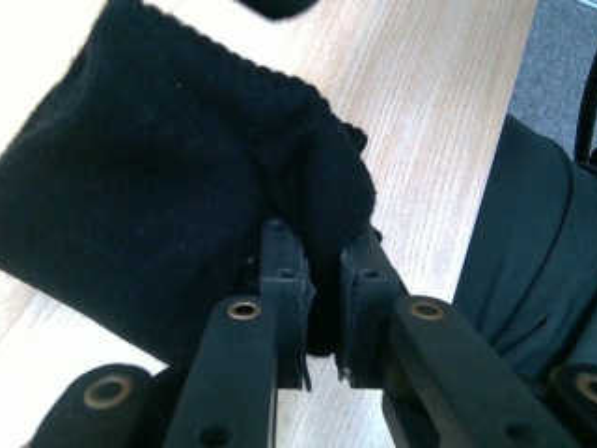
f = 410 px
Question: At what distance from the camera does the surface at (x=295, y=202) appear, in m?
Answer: Depth: 0.095 m.

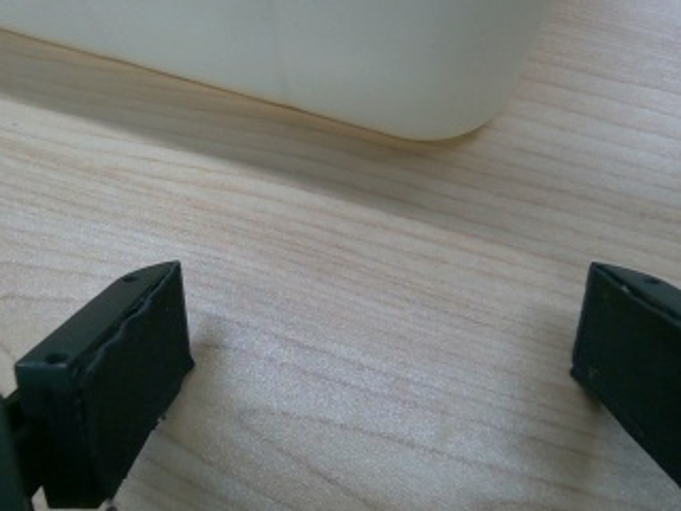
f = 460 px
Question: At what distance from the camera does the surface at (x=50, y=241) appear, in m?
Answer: Depth: 0.114 m.

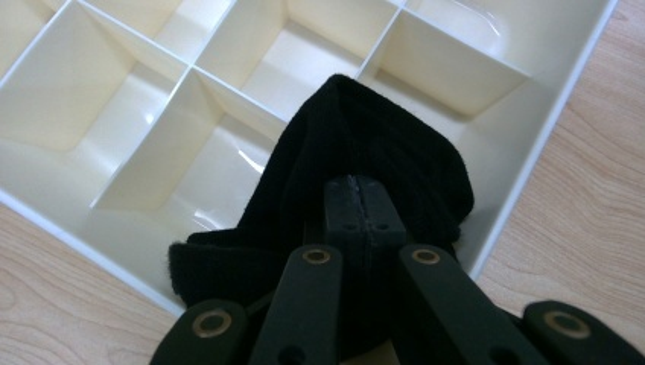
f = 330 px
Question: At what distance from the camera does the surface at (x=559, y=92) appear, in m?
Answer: Depth: 0.096 m.

